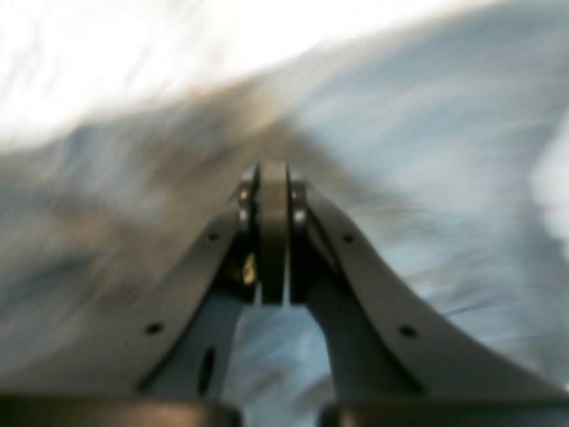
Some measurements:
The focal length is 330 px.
- How far away from the viewer does the shirt fabric at (434,147) sit, in inches? Digits only.
= 6.8
- So how far away from us is the spot at pixel (442,83) in this picture, in inches? Digits only.
= 6.7
- Checking: how far is the spot at pixel (203,61) from my camera right now, in inches? Digits only.
= 6.6
- From where this photo was taken, how far away is the spot at pixel (499,54), in inches? Digits only.
= 6.6
- The spot at pixel (173,52) to the shirt fabric at (434,147), how far, in inches? Digits only.
= 5.7
- Camera-to-spot at pixel (95,142) range, in inches? Digits only.
= 6.7
- What's the distance from my viewpoint to the spot at pixel (491,98), in inches? Digits only.
= 6.7
